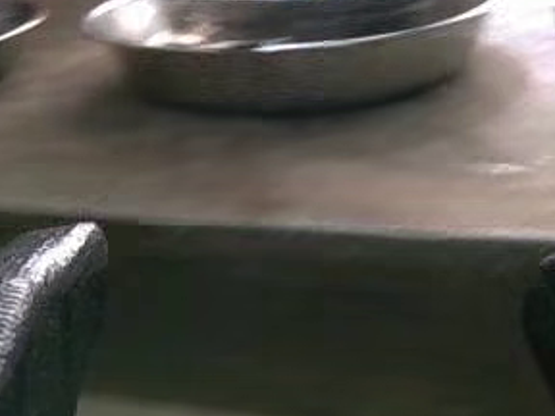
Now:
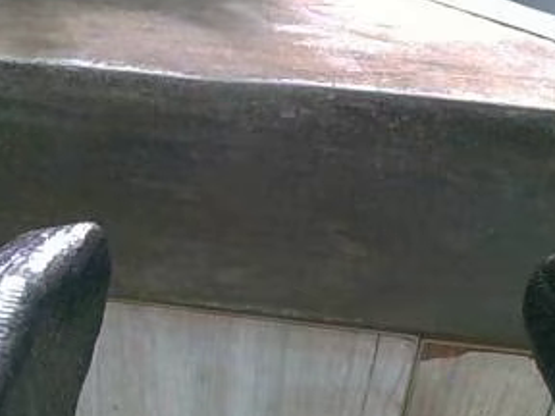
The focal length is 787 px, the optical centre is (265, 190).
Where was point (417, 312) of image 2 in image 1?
out of view
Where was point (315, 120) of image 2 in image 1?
[531, 270]
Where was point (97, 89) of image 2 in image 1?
[319, 247]
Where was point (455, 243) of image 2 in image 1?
out of view
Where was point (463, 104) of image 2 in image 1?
out of view
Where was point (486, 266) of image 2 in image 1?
out of view
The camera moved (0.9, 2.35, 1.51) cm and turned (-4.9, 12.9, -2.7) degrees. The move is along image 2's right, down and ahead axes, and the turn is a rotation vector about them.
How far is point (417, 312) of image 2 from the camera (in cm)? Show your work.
In image 1: out of view, so can't triangulate
Depth ~ 23.6 cm
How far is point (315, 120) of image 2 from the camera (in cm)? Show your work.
In image 1: (531, 270)
Lens distortion: small
With the camera's turn undone = (531, 270) rotated by (4.9, -12.9, 2.7) degrees = (341, 208)
Parallax in y = 208 - 120 = 88 px
Pixels from centre = 208 - 190 = 18 px
Depth = (focal length * move down - pixels from centre * move ahead) / parallax = (787 * 2.35 - 18 * 1.51) / 88 = (1849.45 - 27.18) / 88 = 1822.27 / 88 = 20.7 cm
